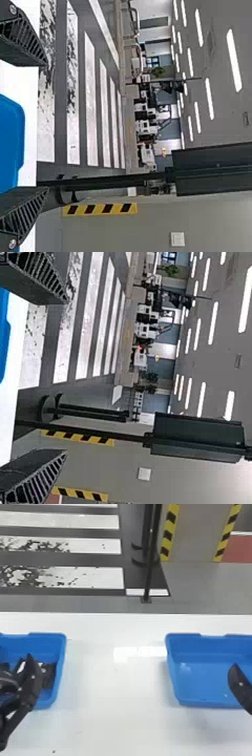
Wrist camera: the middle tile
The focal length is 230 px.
the spot at pixel (65, 370) distance from lens = 2.90 m
closest between the spot at pixel (86, 475) and the spot at pixel (119, 356) = the spot at pixel (86, 475)
larger camera distance the spot at pixel (91, 274) or the spot at pixel (2, 319) = the spot at pixel (91, 274)
measured distance the spot at pixel (86, 475) to the spot at pixel (65, 370) = 1.25 m
range the spot at pixel (119, 356) to the spot at pixel (2, 319) = 6.26 m
nearer to lens (the spot at pixel (240, 379) / the spot at pixel (101, 334)) = the spot at pixel (240, 379)
